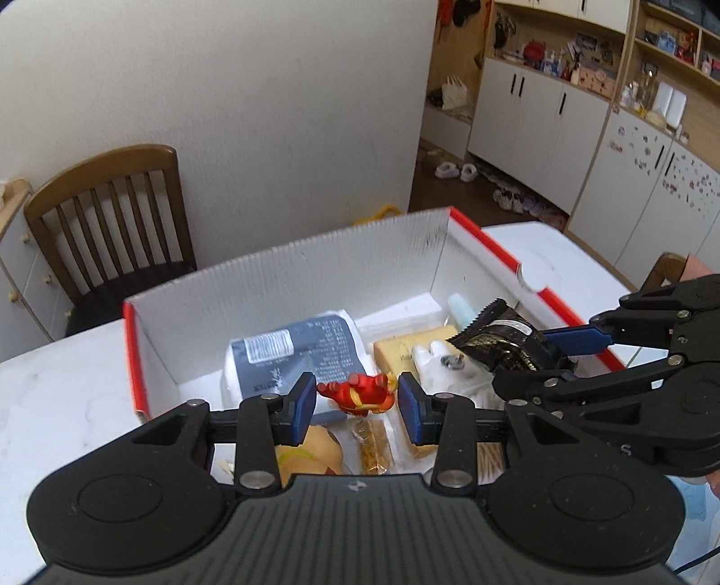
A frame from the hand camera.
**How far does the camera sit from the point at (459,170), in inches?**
It's about 91.4 inches away.

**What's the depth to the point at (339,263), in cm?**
Roughly 26.5 centimetres.

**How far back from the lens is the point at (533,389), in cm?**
Depth: 14.6 centimetres.

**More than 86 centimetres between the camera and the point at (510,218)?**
Yes

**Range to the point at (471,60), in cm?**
It's roughly 201.8 centimetres from the lens.

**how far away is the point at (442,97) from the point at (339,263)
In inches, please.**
I'd say 110.6 inches.

